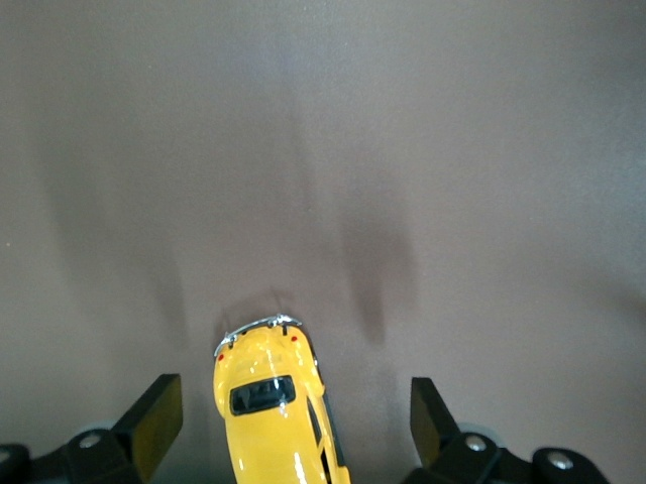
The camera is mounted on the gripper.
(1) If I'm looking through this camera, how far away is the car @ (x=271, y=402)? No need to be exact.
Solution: 15 centimeters
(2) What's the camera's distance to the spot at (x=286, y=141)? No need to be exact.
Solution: 17 centimeters
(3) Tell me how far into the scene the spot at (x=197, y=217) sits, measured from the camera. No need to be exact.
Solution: 17 centimeters
